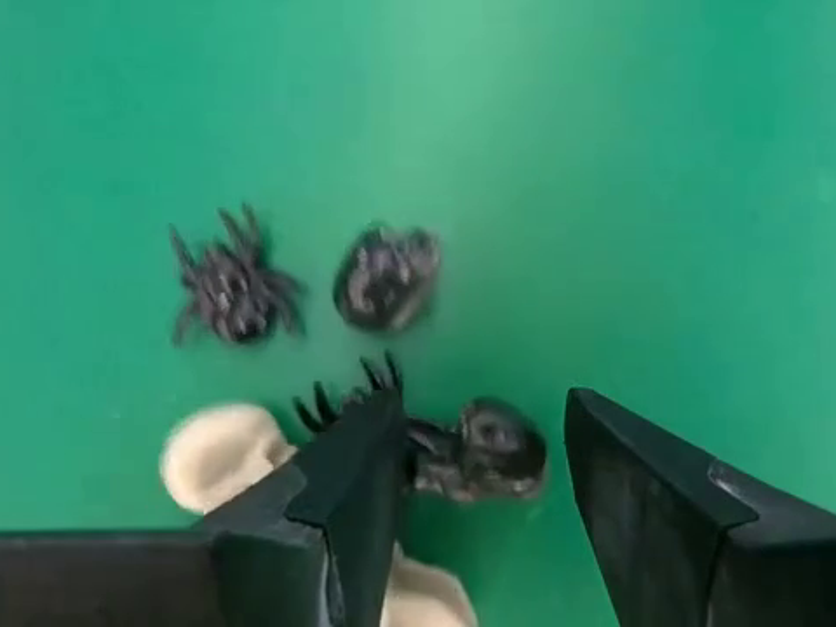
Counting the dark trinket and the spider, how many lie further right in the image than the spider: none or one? One.
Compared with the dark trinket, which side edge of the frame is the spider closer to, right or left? Left.
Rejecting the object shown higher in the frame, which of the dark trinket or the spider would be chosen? The dark trinket.
